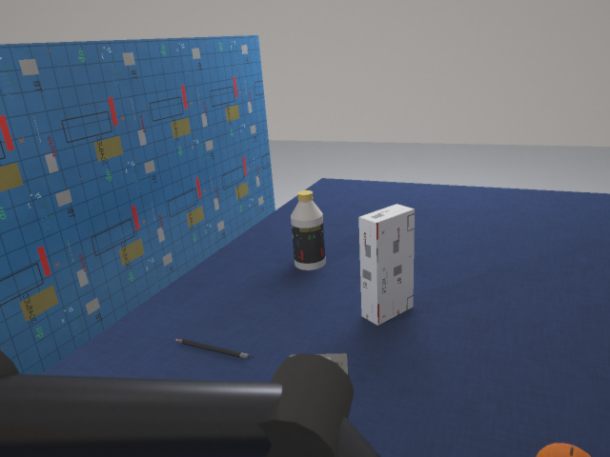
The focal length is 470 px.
direct distance the pencil at pixel <214, 348>–the bottle at pixel <308, 233>: 12.3 inches
direct distance the box at pixel <386, 263>–the spot at pixel <274, 321>: 8.5 inches
direct distance the spot at pixel <403, 290>–the spot at pixel <78, 303>: 26.8 inches
direct distance the spot at pixel <376, 427>–the spot at pixel <59, 242>: 28.5 inches
direct distance the spot at pixel <514, 206>–the spot at pixel <217, 426>: 45.4 inches
